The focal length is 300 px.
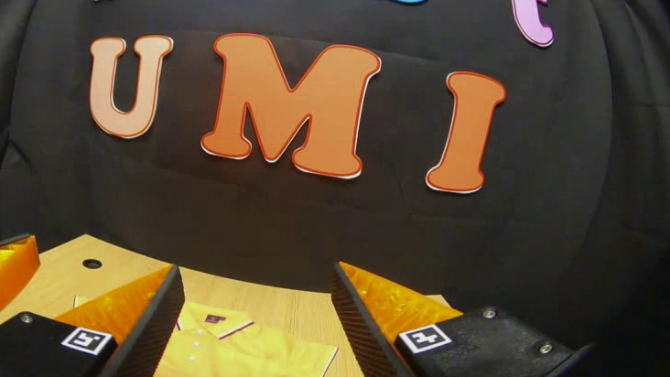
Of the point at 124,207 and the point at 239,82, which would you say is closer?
the point at 239,82

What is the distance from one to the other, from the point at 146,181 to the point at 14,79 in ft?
1.814

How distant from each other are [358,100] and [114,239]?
2.513ft

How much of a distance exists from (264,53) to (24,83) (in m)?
0.682

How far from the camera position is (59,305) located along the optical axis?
0.338 m

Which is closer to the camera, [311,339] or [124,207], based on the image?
[311,339]

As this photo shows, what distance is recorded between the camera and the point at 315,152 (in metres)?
0.586

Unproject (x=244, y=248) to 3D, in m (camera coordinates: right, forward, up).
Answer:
(-0.205, 0.672, -0.167)

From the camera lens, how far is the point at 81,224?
631mm

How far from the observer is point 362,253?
2.237 ft

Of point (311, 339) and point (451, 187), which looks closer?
point (311, 339)

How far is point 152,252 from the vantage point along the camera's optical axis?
0.680 meters

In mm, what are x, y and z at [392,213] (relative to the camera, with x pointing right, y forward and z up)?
(127, 644, -64)

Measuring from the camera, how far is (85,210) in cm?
63.4

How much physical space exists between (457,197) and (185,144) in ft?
2.037

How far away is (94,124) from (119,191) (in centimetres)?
21.7

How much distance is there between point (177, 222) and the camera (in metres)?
0.648

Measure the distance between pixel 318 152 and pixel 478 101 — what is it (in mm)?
369

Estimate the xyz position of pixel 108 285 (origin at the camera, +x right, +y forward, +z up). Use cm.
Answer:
(-46.7, 48.4, -27.4)

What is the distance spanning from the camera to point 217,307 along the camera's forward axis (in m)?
0.555

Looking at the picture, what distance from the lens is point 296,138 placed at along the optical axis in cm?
57.7
